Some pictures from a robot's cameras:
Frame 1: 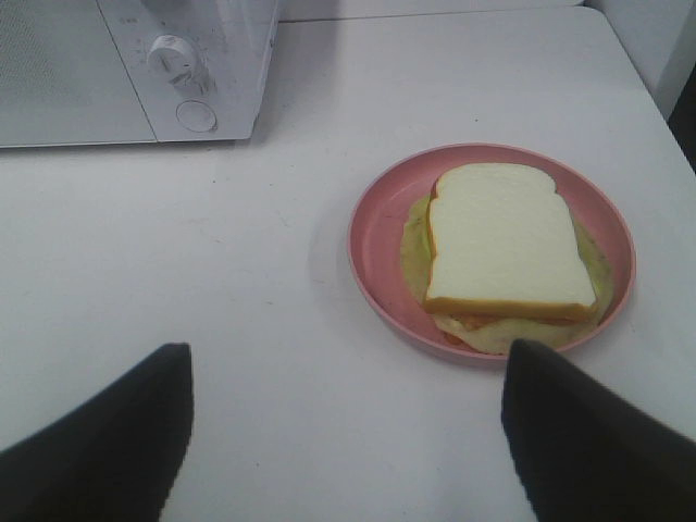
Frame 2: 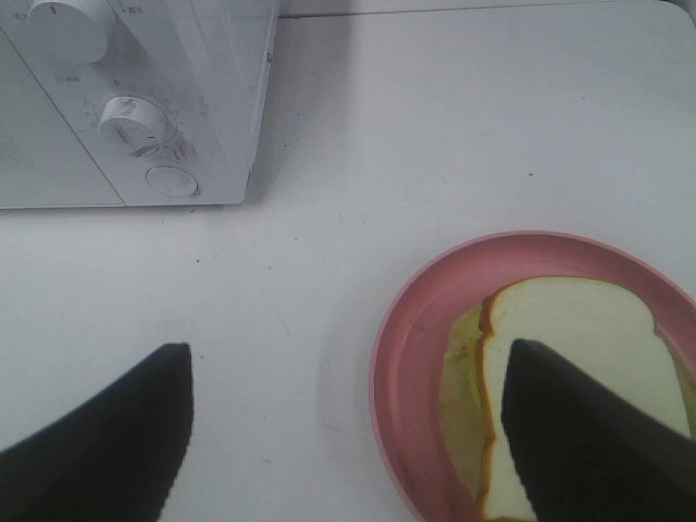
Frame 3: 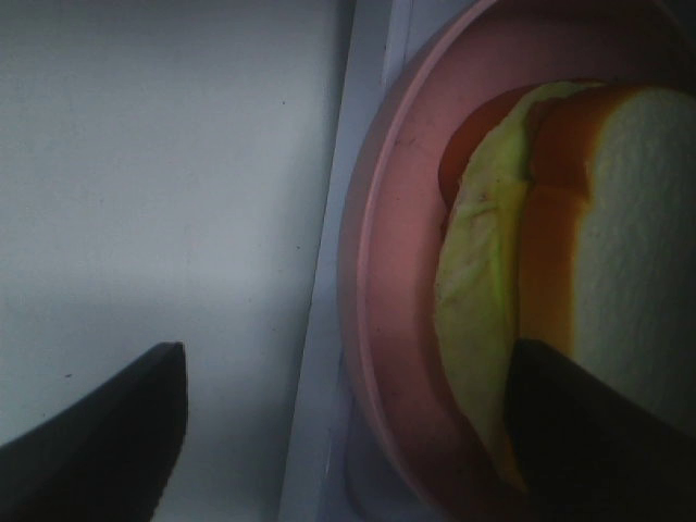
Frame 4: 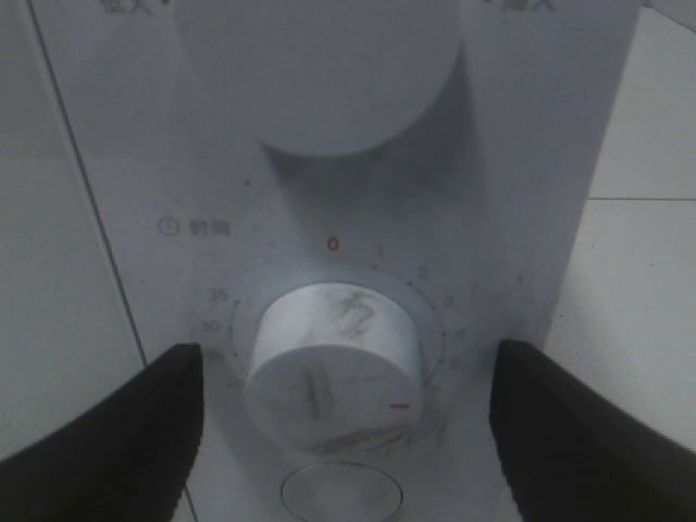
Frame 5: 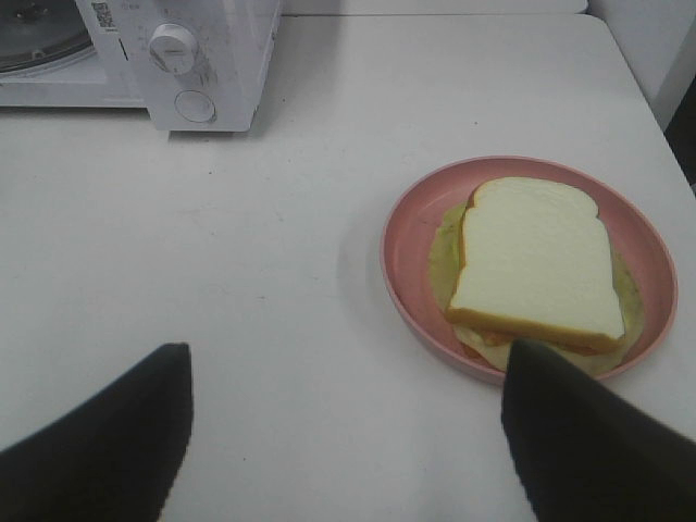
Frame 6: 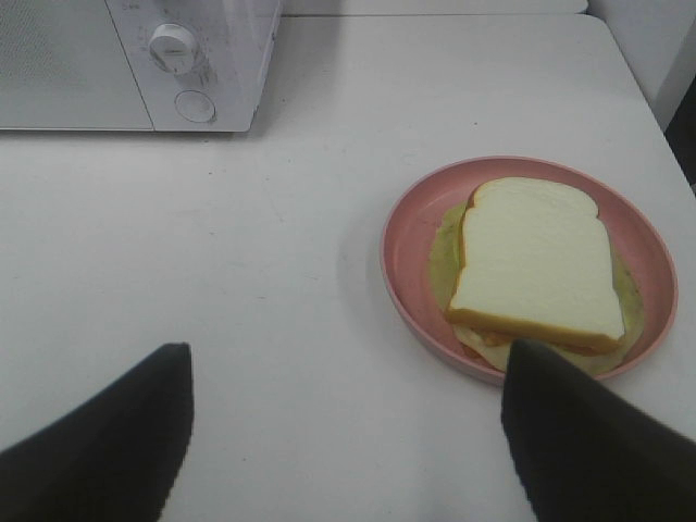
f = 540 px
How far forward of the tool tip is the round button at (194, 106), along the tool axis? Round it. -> Roughly 41 cm.
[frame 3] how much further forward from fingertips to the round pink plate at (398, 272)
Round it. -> Roughly 6 cm.
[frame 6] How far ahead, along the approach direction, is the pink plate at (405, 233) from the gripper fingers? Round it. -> Roughly 31 cm.
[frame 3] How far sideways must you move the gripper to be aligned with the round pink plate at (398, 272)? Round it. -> Right: 2 cm.
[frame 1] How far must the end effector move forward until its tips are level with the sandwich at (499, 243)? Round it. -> Roughly 26 cm.
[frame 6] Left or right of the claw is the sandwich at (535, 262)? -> Right.
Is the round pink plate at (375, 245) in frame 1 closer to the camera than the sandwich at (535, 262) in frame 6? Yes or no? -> No.
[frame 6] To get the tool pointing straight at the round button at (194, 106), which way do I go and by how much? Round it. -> Left: 13 cm / up: 1 cm.
